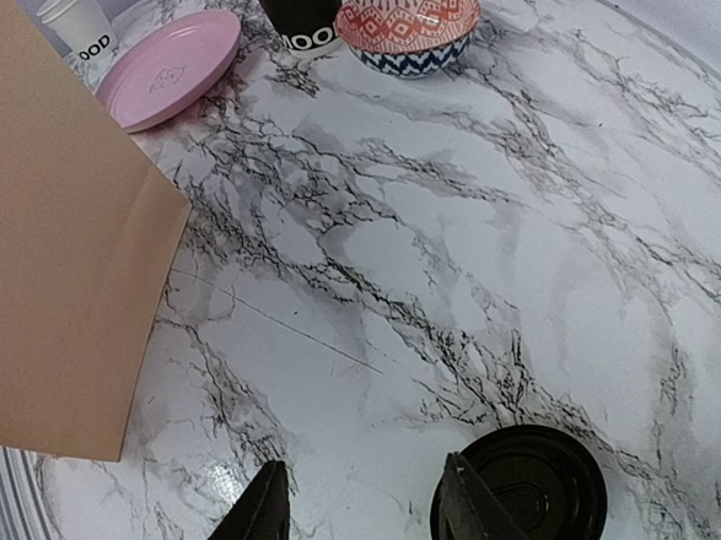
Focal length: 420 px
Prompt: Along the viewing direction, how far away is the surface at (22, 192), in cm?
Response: ~17.0 cm.

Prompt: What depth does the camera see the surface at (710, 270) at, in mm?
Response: ~214 mm.

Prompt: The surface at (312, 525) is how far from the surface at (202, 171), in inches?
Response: ~11.2 in.

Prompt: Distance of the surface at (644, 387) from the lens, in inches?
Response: ~7.8 in.

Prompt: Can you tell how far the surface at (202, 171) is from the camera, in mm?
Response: ~339 mm.

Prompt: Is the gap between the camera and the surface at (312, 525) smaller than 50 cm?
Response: Yep.

